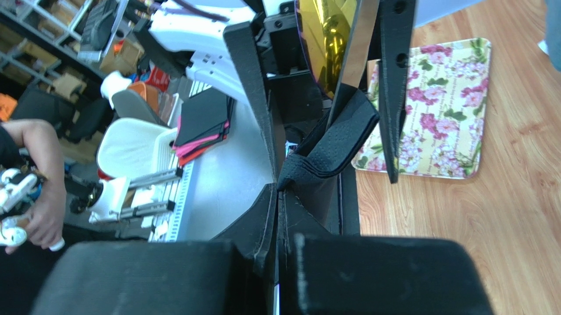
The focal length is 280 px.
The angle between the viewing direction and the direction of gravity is 43°.
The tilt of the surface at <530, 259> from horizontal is 0°.
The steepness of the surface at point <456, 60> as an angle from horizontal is 1°.
